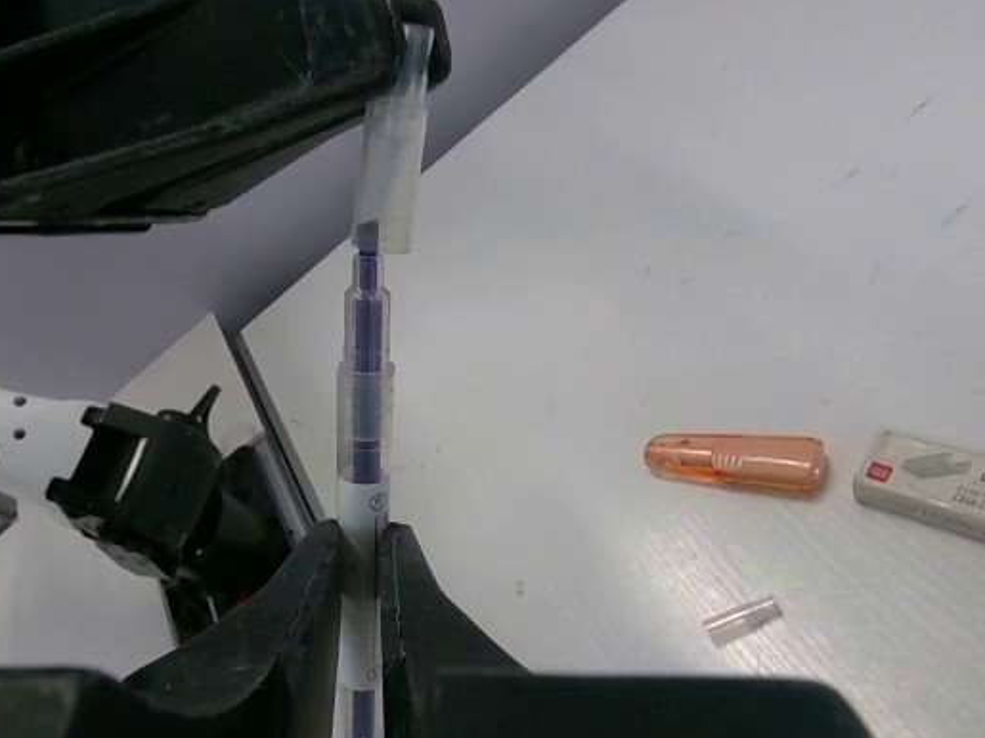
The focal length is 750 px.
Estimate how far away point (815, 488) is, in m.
0.344
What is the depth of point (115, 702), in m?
0.034
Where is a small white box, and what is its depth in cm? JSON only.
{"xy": [934, 482], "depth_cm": 31.0}
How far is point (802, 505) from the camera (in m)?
0.348
